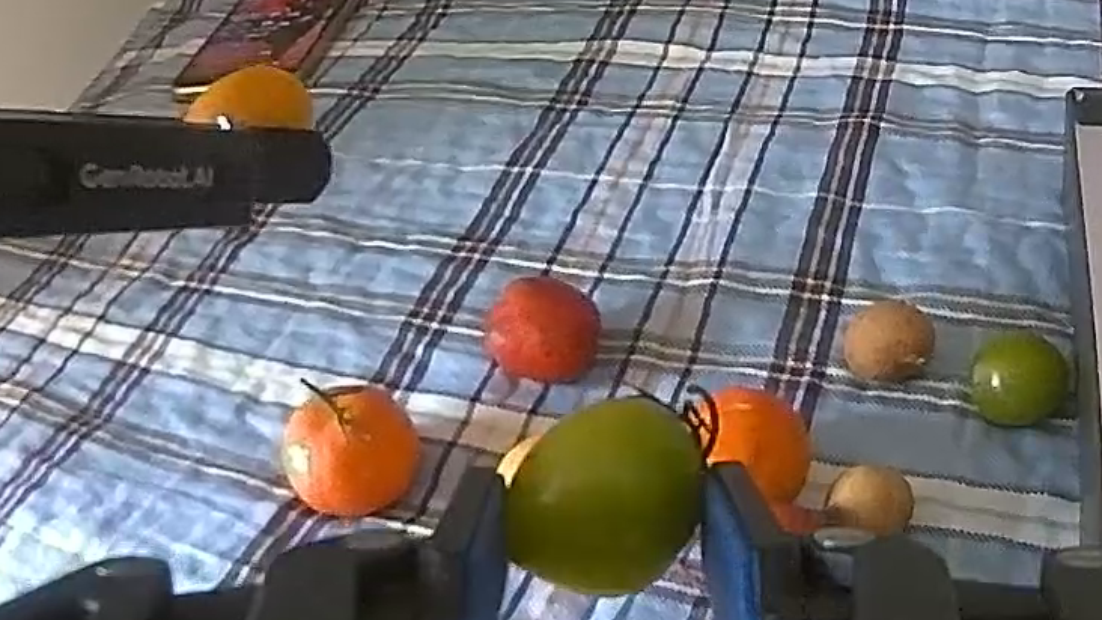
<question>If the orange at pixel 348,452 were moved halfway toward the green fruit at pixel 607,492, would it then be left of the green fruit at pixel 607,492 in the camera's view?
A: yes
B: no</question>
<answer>A</answer>
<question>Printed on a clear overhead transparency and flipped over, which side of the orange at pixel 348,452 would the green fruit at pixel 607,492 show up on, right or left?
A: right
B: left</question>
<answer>B</answer>
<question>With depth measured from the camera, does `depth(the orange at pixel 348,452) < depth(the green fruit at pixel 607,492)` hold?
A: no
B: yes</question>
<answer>A</answer>
